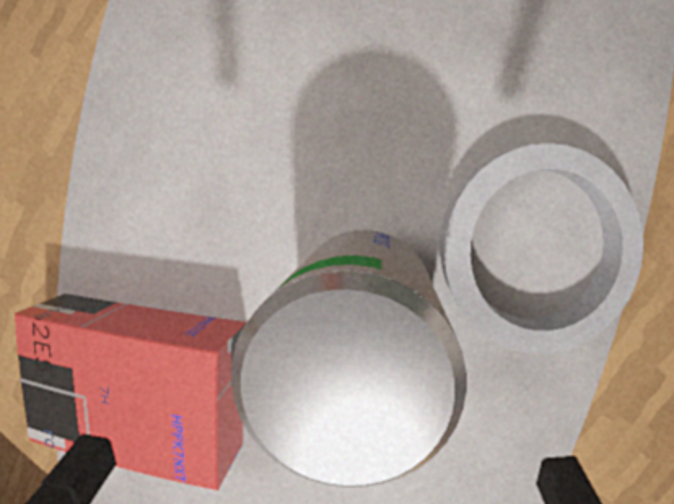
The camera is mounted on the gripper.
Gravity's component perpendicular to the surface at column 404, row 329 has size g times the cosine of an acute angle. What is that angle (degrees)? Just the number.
0
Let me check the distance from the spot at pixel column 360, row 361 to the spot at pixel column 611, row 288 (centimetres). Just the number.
15.2
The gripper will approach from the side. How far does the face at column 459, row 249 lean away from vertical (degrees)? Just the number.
90
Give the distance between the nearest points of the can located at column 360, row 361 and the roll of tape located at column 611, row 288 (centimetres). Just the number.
0.7
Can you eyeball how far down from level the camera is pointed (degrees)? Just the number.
80
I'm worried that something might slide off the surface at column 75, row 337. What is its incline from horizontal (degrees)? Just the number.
1
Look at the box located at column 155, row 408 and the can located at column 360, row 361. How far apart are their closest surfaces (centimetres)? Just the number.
3.0
